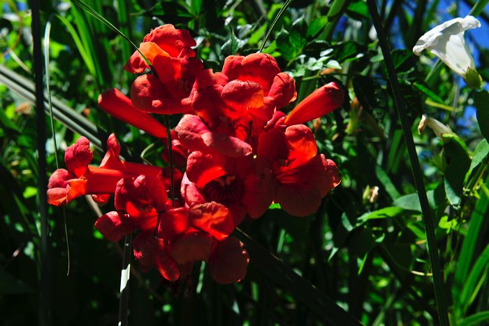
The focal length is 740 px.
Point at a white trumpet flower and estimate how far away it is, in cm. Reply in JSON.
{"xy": [453, 47], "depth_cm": 47.6}
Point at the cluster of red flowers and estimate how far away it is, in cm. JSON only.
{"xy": [205, 157], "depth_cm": 37.1}
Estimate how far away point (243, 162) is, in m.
0.376
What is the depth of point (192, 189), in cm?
37.3
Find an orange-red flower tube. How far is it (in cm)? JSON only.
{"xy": [130, 112], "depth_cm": 42.8}
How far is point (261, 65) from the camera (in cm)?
39.5
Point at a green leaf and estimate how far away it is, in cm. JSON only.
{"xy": [469, 249], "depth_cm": 60.2}
